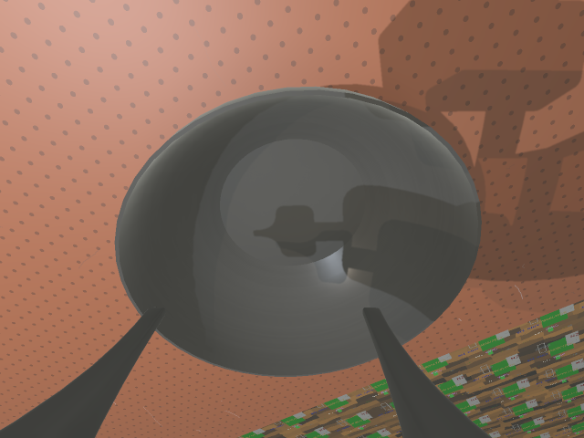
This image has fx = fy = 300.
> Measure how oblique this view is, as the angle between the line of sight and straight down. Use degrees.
33°
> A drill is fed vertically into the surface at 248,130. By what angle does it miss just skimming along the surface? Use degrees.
44°
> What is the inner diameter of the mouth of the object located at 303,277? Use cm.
16.1 cm
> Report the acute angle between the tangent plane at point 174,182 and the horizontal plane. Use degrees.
56°
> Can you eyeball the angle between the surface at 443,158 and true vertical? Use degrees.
7°
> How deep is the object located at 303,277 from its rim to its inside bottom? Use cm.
6.2 cm
